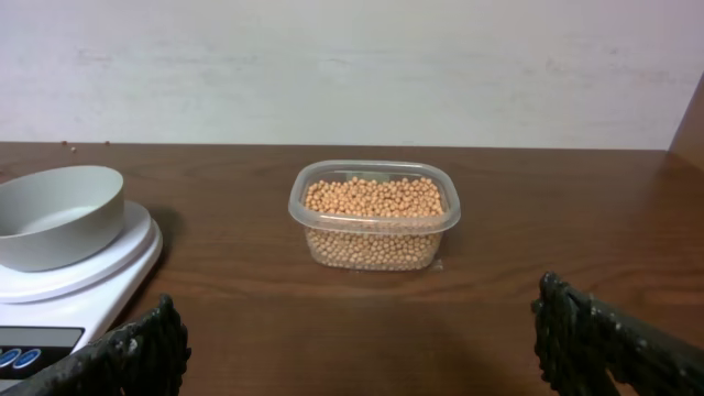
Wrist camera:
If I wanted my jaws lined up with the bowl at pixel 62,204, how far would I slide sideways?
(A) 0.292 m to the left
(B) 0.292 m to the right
A

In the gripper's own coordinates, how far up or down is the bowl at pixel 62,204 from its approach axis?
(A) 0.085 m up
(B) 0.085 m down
B

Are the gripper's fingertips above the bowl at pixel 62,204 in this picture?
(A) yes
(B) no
B

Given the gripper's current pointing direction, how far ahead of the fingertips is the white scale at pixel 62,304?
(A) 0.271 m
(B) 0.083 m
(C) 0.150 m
C

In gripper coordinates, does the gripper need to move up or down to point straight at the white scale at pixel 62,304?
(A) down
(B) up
A

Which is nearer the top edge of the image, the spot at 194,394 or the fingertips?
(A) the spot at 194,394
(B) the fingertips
B

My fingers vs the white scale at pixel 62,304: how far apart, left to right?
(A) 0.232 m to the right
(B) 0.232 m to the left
B

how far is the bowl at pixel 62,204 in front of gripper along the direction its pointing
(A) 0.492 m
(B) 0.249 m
B

